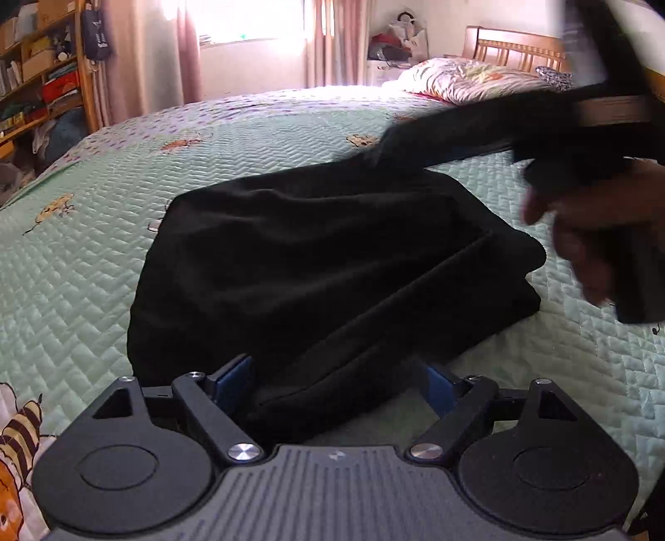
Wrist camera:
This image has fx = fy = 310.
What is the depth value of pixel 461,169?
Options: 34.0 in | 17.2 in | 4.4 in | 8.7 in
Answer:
17.2 in
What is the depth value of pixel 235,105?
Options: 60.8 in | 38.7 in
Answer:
38.7 in
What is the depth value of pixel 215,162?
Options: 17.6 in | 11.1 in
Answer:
17.6 in
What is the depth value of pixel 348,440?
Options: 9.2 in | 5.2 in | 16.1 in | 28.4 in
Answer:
5.2 in
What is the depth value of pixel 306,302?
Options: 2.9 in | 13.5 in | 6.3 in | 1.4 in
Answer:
6.3 in
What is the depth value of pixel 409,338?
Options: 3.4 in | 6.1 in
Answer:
6.1 in
